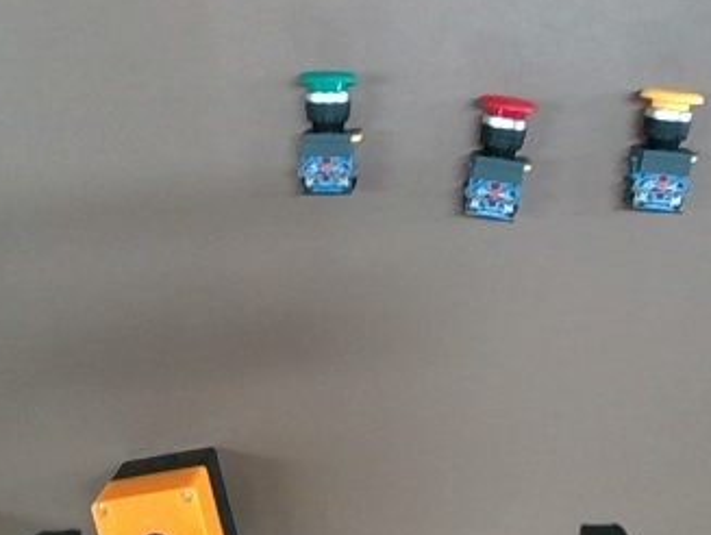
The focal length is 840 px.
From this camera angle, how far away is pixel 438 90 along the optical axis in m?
0.550

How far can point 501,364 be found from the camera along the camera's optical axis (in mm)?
590

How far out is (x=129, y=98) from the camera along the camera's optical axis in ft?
1.853

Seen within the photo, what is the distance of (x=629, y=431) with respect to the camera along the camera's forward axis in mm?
595

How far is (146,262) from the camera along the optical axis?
59.0cm

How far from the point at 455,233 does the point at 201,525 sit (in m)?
0.256

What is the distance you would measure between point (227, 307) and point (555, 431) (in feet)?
0.815

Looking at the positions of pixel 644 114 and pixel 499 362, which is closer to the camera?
pixel 644 114

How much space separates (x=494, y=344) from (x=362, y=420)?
0.359 feet

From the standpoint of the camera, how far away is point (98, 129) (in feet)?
1.872

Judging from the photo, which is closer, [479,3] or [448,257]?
[479,3]

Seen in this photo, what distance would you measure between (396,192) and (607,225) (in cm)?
14.4

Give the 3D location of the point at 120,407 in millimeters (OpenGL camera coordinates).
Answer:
(-168, -100, -615)

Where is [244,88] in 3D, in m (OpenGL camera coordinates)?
(-0.073, 0.119, -0.558)

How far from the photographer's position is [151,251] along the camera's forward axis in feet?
1.927

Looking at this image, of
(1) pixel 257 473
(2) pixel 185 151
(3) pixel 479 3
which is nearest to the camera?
(3) pixel 479 3

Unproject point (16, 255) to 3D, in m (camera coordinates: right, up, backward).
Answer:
(-0.236, 0.009, -0.594)

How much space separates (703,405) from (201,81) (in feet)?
1.356

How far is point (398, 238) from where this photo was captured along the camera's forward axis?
57.4 centimetres

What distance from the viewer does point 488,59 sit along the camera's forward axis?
0.544 metres

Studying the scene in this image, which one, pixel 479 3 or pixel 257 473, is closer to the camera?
pixel 479 3

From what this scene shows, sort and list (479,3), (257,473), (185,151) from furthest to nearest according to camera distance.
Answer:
(257,473)
(185,151)
(479,3)

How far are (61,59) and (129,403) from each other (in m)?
0.244
